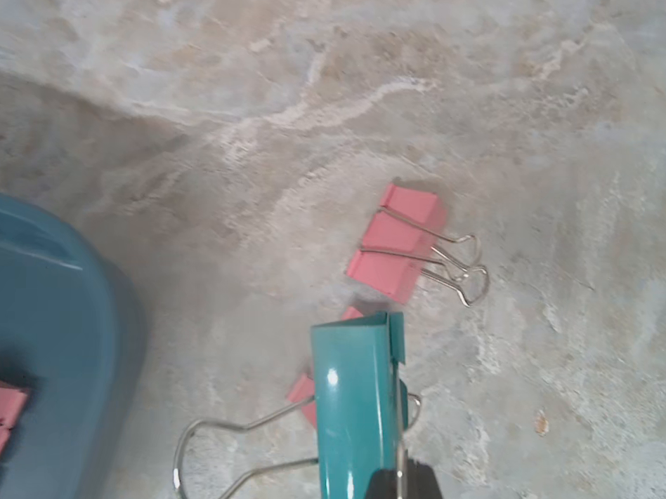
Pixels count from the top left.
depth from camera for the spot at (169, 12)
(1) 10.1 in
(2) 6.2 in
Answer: (1)
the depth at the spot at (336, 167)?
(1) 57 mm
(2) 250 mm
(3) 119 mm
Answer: (2)
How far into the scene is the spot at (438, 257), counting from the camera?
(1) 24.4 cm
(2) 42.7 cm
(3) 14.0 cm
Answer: (1)
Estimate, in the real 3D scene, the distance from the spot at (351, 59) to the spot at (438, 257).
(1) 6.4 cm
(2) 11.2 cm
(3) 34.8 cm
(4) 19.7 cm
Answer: (2)
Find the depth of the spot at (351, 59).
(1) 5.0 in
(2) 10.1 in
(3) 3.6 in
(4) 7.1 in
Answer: (2)
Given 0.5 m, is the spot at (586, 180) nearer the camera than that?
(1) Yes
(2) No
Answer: (1)
